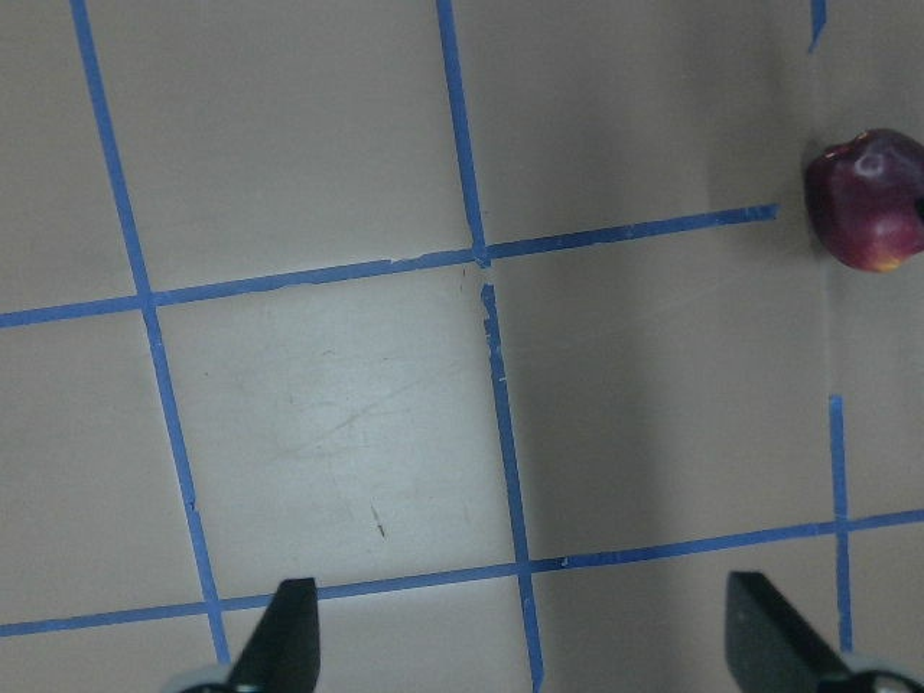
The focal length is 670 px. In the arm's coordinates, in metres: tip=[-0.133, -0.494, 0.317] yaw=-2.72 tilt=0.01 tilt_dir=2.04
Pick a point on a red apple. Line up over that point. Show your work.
Red apple: pixel (864, 186)
Where the gripper would land: (486, 372)
Gap right in the image: about 0.226 m
Gap up in the image: about 0.118 m
Image right, in the arm's axes = (cos(yaw), sin(yaw)) = (cos(-2.72), sin(-2.72)) = (-0.912, -0.409)
Image up, in the arm's axes = (-sin(yaw), cos(yaw)) = (0.409, -0.912)
Move = gap right * image right + gap up * image up = 0.226 * (-0.912, -0.409) + 0.118 * (0.409, -0.912) = (-0.158, -0.200) m
Goal = tip + move = (-0.133, -0.494) + (-0.158, -0.200) = (-0.291, -0.694) m
Length of the move = sqrt((-0.158)^2 + (-0.200)^2) = 0.255 m
Lined up before moving (within 0.02 m)? 0.255 >= 0.02, so no
